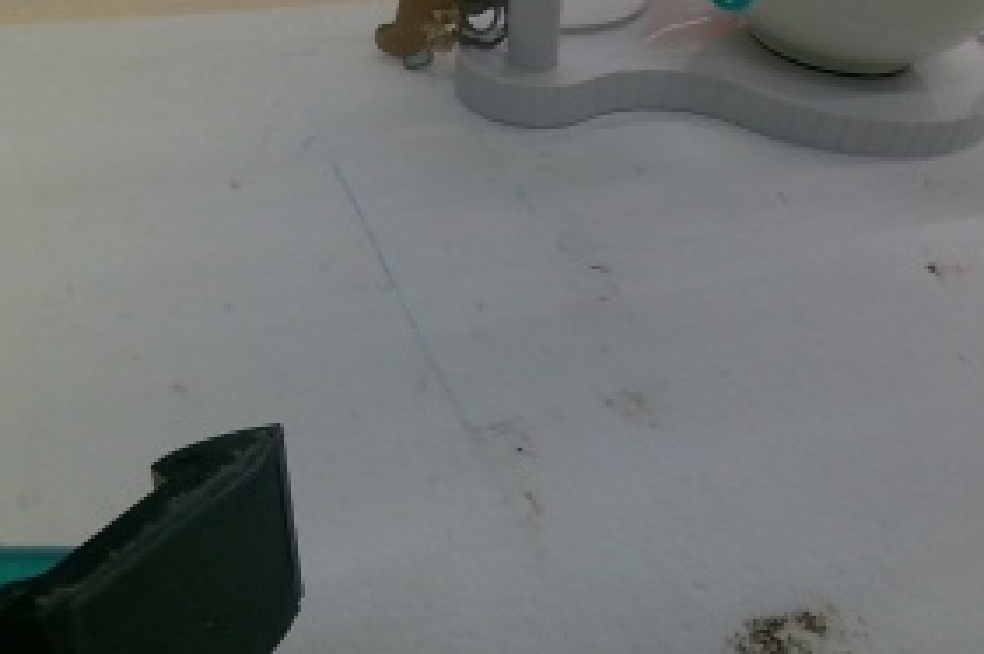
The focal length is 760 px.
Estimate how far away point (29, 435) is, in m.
0.174
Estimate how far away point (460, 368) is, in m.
0.202
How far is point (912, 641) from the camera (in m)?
0.164
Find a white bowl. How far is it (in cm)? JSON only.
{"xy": [863, 36], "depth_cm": 28.8}
